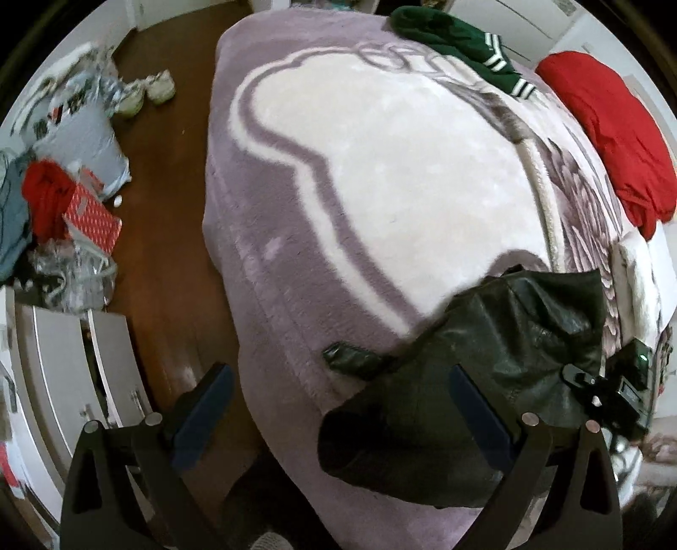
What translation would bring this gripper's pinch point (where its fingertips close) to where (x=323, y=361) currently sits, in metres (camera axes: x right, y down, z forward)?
(-0.013, 0.019, 0.050)

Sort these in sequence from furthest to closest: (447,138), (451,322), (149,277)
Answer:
(149,277) → (447,138) → (451,322)

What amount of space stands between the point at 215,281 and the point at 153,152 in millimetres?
479

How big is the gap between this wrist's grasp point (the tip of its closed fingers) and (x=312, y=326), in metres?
0.06

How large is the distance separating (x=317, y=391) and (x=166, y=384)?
0.51 m

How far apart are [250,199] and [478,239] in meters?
0.21

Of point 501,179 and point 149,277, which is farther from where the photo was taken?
point 149,277

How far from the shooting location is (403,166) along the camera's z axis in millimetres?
213

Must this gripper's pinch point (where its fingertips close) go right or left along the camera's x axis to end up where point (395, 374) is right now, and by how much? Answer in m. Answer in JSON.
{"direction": "right", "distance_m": 0.037}

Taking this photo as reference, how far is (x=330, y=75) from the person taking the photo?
0.735ft

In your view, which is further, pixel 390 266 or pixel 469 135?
pixel 469 135

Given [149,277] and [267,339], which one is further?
[149,277]

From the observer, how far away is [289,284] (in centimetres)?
18.9

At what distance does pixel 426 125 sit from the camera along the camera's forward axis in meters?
0.23

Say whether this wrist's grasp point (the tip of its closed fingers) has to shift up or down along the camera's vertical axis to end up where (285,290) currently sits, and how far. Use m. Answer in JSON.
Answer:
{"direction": "up", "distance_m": 0.031}

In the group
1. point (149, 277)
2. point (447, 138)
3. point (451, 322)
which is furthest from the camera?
point (149, 277)

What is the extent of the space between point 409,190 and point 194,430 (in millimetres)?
222

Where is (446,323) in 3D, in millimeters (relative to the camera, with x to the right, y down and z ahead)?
(77, 27, 178)

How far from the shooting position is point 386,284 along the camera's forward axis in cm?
18.8

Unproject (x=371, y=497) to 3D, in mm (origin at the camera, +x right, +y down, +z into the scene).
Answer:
(28, 195, 180)

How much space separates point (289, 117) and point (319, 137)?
0.04 meters

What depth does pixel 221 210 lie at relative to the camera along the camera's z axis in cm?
21.6

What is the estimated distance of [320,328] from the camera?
7.16 inches

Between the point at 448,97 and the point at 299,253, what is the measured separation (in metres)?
0.30

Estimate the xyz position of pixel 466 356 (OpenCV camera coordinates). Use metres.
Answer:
(0.093, 0.052, 0.172)

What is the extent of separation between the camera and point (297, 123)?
0.20 m

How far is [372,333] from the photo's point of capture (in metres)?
0.18
